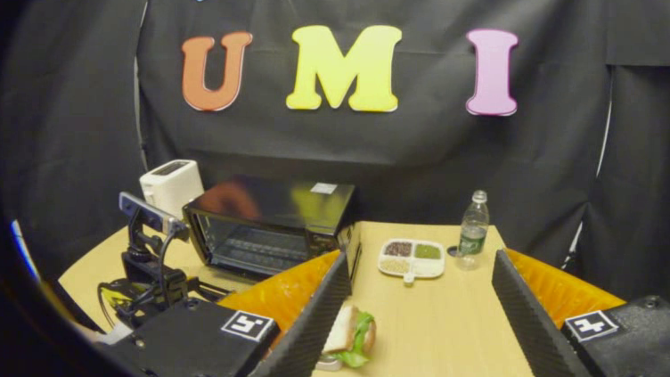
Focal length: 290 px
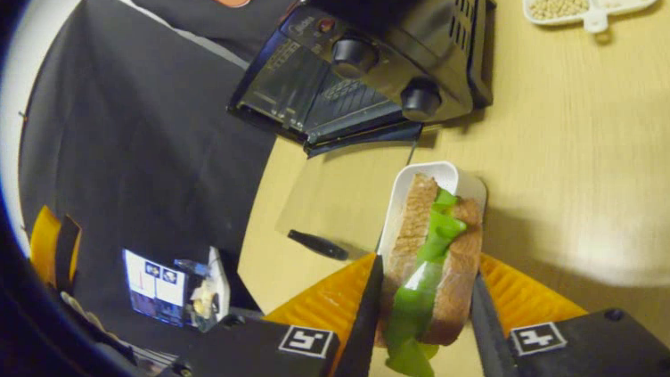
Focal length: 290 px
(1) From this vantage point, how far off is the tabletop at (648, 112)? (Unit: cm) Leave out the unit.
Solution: 9.7
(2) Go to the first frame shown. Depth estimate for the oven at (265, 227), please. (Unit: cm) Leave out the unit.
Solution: 51.5
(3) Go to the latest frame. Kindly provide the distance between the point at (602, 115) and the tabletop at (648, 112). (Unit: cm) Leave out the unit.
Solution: 3.9
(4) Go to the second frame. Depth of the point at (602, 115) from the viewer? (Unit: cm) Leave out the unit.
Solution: 13.2
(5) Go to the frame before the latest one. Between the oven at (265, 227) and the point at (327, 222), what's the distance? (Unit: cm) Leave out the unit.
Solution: 11.5
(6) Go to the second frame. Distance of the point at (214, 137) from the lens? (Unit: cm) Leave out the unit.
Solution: 114.9
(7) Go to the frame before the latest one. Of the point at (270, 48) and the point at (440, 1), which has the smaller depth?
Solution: point at (440, 1)
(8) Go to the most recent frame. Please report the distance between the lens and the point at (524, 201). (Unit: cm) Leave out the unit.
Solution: 17.9
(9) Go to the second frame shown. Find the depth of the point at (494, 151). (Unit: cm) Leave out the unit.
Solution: 21.5
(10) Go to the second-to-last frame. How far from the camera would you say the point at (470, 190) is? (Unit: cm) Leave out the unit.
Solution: 81.7
